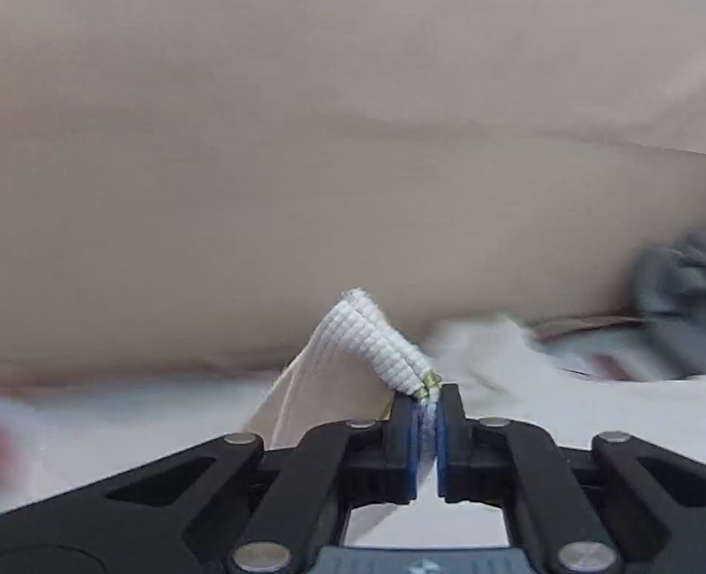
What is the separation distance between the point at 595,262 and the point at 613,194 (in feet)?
0.28

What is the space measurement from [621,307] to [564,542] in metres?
0.66

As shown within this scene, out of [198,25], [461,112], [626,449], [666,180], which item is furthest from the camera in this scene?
[666,180]

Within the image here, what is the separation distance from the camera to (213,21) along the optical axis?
1.095ft

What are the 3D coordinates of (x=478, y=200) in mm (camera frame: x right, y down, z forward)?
(110, -77, 478)

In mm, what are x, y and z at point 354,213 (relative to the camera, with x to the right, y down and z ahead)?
(1, -59, 448)

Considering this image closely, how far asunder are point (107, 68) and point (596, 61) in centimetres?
40.5

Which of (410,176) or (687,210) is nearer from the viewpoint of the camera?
(410,176)

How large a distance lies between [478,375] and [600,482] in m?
0.41

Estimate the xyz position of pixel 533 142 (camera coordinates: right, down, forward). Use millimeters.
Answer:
(158, -130, 461)

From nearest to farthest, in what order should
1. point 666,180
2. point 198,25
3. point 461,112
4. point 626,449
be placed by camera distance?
point 626,449 < point 198,25 < point 461,112 < point 666,180

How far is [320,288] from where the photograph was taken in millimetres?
475

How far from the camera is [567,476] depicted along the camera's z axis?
0.263 ft

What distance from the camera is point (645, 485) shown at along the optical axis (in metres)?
0.07

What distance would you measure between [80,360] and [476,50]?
41.5 centimetres

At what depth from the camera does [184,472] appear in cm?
8.9

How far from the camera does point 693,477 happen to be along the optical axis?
7.4cm

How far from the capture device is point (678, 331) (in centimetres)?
55.8

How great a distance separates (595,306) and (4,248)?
0.62 m

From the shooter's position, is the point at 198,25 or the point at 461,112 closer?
the point at 198,25

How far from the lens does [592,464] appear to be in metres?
0.09

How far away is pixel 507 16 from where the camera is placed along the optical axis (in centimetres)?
39.4

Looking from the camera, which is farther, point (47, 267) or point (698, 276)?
point (698, 276)
